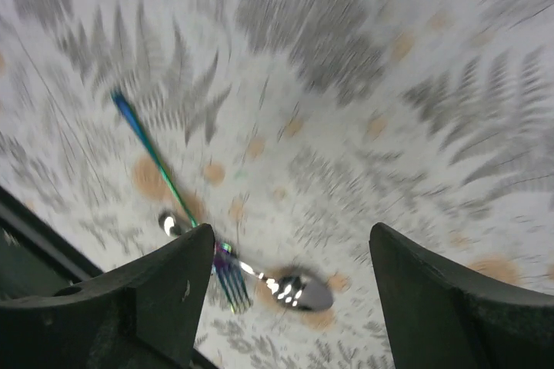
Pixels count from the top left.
Give the lateral move that would center the gripper on the spoon at (302, 294). Answer: Right: 0.009 m.
Project the fingertip-to-spoon at (302, 294) vector onto the approach axis: how long is it? Answer: 0.031 m.
